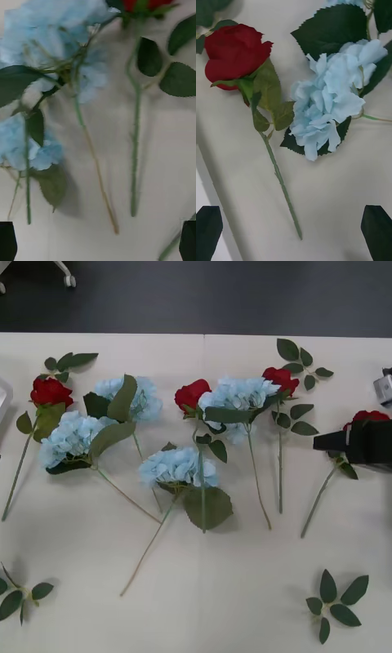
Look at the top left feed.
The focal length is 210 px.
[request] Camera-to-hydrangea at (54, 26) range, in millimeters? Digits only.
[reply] 238
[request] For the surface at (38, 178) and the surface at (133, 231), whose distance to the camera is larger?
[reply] surface at (38, 178)
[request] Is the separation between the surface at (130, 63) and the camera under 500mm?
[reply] Yes.
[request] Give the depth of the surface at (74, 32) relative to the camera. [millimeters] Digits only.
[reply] 244
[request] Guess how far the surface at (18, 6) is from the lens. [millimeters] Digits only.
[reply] 367
